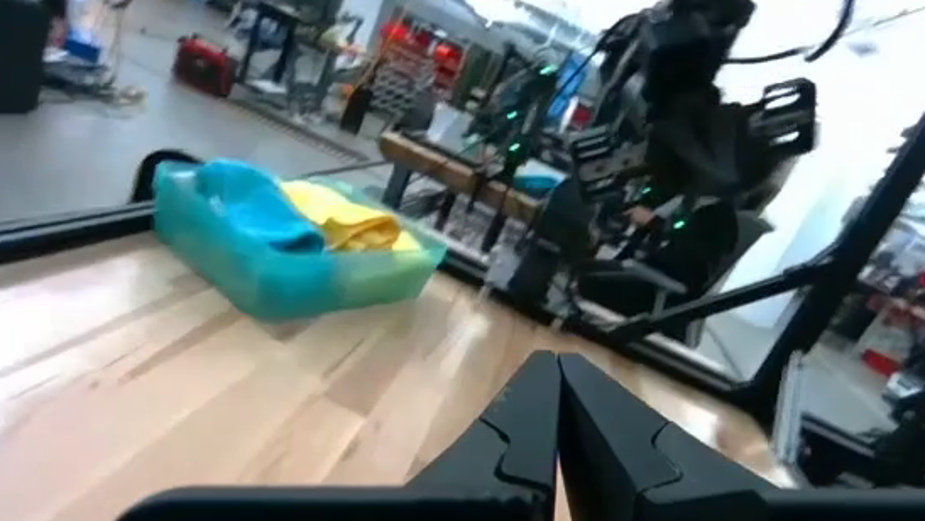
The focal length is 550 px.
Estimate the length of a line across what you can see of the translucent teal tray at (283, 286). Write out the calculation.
Real size ≈ 26.7 cm
Edge pixels: (156, 226), (420, 290)
Size in the image = √((420 − 156)² + (290 − 226)²) = 272 px
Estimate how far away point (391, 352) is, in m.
0.512
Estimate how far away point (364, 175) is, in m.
4.723
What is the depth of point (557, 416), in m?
0.076
